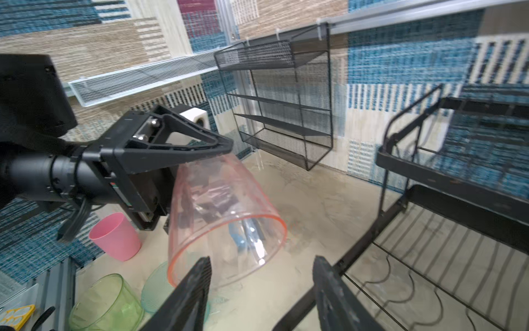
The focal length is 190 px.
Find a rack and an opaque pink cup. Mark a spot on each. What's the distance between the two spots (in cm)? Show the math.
Rack: pixel (276, 101), depth ~ 58.2 cm
Opaque pink cup: pixel (113, 233), depth ~ 44.7 cm
Difference across the image ~ 52.8 cm
Depth difference = 58.2 - 44.7 = 13.5 cm
Total distance = sqrt(difference across the image**2 + depth difference**2) = sqrt(52.8**2 + 13.5**2) = 54.5 cm
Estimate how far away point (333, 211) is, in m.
0.49
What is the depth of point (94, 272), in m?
0.49
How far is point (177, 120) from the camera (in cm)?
17.7
